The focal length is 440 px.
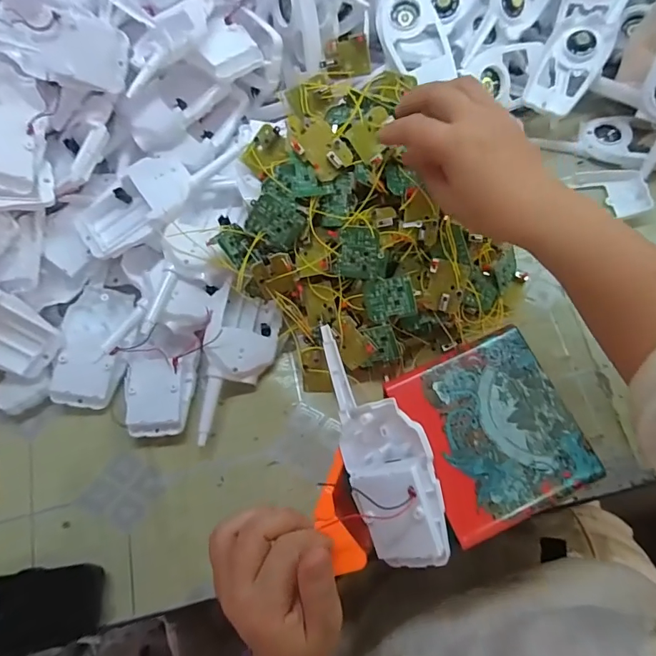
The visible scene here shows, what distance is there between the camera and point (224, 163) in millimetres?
421

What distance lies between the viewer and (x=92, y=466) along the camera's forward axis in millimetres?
413

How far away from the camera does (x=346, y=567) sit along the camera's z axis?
29.0 cm

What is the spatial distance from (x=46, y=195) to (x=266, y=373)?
9.50 inches

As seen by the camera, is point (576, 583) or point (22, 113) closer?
point (576, 583)

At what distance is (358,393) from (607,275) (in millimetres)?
220

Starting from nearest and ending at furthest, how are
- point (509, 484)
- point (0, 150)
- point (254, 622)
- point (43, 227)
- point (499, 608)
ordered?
point (254, 622), point (509, 484), point (499, 608), point (0, 150), point (43, 227)

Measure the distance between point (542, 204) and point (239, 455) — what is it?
315mm

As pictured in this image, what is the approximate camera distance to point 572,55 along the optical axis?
1.411ft

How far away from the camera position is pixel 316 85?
426 millimetres

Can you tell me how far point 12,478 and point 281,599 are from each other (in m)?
0.310

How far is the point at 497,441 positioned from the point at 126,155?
1.409 ft

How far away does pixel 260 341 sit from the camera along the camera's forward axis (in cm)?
40.5

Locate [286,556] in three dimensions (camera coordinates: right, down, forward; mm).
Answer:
(-23, 133, 258)

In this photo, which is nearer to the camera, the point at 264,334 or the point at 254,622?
the point at 254,622

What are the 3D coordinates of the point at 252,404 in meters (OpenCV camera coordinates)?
(-0.068, 0.070, 0.412)

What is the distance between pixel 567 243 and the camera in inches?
10.11

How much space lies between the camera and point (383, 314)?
0.366 meters

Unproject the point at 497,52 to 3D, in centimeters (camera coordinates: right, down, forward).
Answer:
(16.9, -27.4, 42.7)

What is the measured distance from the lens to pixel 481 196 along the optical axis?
276 millimetres

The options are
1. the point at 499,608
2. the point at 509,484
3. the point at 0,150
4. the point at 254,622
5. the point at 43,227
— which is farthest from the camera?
the point at 43,227

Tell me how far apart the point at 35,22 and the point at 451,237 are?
0.380 metres
